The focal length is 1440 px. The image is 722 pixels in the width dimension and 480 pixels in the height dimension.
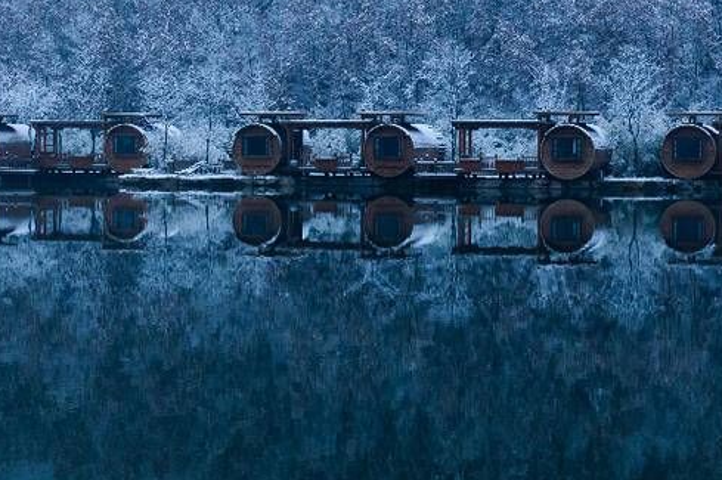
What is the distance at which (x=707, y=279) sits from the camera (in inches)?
1082

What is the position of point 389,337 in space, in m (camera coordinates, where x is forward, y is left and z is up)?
(21.28, -0.41, -1.43)

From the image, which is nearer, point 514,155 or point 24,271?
point 24,271

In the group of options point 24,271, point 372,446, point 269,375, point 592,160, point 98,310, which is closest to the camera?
point 372,446

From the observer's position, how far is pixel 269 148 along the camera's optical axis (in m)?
58.7

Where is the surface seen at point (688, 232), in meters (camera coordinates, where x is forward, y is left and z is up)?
(37.89, -8.66, 0.19)

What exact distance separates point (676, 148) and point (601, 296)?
103 ft

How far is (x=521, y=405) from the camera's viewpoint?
55.9ft

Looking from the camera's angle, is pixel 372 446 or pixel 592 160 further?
pixel 592 160

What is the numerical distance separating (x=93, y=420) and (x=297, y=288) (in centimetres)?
1025

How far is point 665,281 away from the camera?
1064 inches

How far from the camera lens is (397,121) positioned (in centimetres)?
5751

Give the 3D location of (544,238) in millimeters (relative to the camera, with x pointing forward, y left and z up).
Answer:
(36559, -4660, 38)

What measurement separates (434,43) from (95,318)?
55934mm

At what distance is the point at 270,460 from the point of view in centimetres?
1485

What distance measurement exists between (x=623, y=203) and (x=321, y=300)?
27.2 m

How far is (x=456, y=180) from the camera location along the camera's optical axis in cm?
5602

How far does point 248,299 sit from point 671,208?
82.4 feet

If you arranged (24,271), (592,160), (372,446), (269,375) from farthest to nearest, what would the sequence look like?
(592,160) → (24,271) → (269,375) → (372,446)

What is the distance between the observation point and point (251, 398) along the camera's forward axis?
17.4 meters

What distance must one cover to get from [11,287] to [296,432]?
12574 millimetres

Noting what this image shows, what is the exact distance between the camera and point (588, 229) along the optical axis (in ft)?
128
